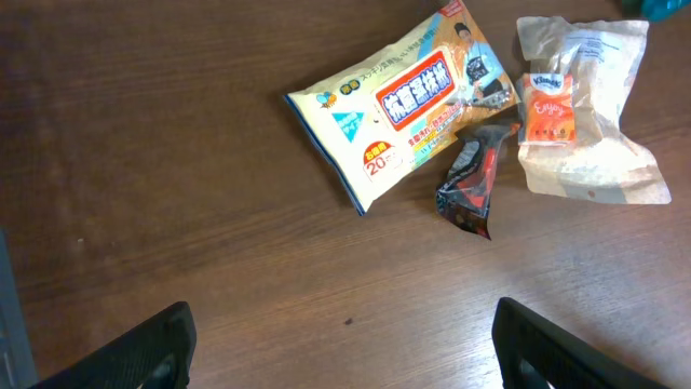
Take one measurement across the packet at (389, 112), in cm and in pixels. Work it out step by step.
Physical size ≈ 20.5 cm
Endpoints: (323, 155), (490, 49)
Apparent size = √((490 - 323)² + (155 - 49)²) = 198 px
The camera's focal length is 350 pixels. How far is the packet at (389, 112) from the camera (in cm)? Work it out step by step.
Depth = focal length × physical size / apparent size = 350 × 20.5 / 198 = 36.2 cm
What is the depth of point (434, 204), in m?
0.38
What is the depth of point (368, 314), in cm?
35.4
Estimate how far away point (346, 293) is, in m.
0.35
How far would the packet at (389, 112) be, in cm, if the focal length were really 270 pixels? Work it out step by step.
Depth = focal length × physical size / apparent size = 270 × 20.5 / 198 = 28.0 cm
